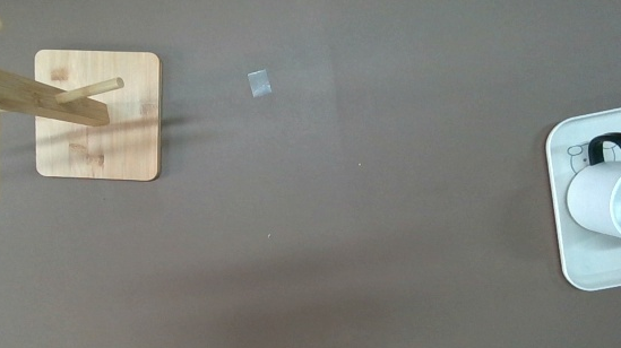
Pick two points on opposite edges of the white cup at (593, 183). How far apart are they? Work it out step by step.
Real size ≈ 11.5 cm
Edge pixels: (593, 138), (593, 231)
Apparent size = 231 - 138 = 93 px
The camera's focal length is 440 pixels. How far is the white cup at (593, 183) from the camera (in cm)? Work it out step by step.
Depth = focal length · real size / apparent size = 440 · 11.5 / 93 = 54.4 cm
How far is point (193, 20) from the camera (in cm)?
54.4
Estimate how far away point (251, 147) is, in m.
0.557
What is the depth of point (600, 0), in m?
0.517
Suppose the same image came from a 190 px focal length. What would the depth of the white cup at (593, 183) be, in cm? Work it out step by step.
Depth = focal length · real size / apparent size = 190 · 11.5 / 93 = 23.5 cm
